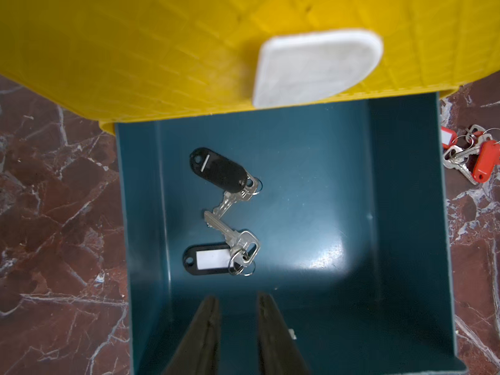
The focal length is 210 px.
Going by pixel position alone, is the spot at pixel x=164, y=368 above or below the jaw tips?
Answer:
Below.
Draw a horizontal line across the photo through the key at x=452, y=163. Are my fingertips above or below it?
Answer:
Below.
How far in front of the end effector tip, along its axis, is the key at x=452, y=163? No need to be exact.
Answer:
Approximately 18 cm.
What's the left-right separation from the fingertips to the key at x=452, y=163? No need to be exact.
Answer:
26 cm to the right.
